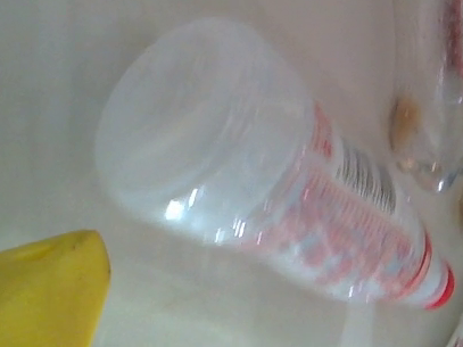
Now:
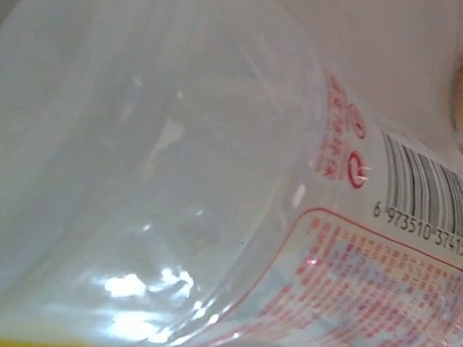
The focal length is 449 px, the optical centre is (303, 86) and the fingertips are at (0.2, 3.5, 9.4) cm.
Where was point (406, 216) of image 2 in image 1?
[353, 183]
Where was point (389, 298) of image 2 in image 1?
[345, 228]
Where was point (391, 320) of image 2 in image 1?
[347, 243]
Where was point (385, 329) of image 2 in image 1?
[343, 249]
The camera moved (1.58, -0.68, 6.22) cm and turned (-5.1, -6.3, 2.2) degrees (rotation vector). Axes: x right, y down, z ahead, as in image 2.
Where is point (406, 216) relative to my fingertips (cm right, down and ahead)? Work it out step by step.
Same point in image 1: (353, 183)
Lens distortion: small
Corrected for the turn = (353, 183) rotated by (5.1, 6.3, -2.2) degrees = (406, 140)
Parallax in y = 140 − 216 = -76 px
Pixels from centre = 140 − 86 = 54 px
Depth = (focal length × move down − pixels from centre × move ahead) ÷ parallax = (449 × (-0.68) − 54 × 6.22) ÷ (-76) = (-305.32 − 335.88) ÷ (-76) = -641.2 ÷ (-76) = 8.4 cm
Right of the camera = (x − centre x) × depth ÷ focal length = (406 − 303) × 8.4 ÷ 449 = 1.9 cm
Down from the camera = (y − centre y) × depth ÷ focal length = (216 − 86) × 8.4 ÷ 449 = 2.4 cm
From the fingertips = (right, down, depth) − fingertips = (1.9, 2.4, 8.4) − (0.2, 3.5, 9.4) = (1.7, -1.1, -1.0) cm
Between the fingers? maybe
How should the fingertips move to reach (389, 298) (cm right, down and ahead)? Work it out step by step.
Same point in image 1: (345, 228)
Lens distortion: small
Corrected for the turn = (345, 228) rotated by (5.1, 6.3, -2.2) degrees = (399, 184)
Parallax in y = 184 − 298 = -114 px
Pixels from centre = 184 − 86 = 98 px
Depth = (focal length × move down − pixels from centre × move ahead) ÷ parallax = (449 × (-0.68) − 98 × 6.22) ÷ (-114) = (-305.32 − 609.56) ÷ (-114) = -914.88 ÷ (-114) = 8.0 cm
Right of the camera = (x − centre x) × depth ÷ focal length = (389 − 303) × 8.0 ÷ 449 = 1.5 cm
Down from the camera = (y − centre y) × depth ÷ focal length = (298 − 86) × 8.0 ÷ 449 = 3.8 cm
From the fingertips = (right, down, depth) − fingertips = (1.5, 3.8, 8.0) − (0.2, 3.5, 9.4) = (1.3, 0.3, -1.4) cm
Between the fingers? yes
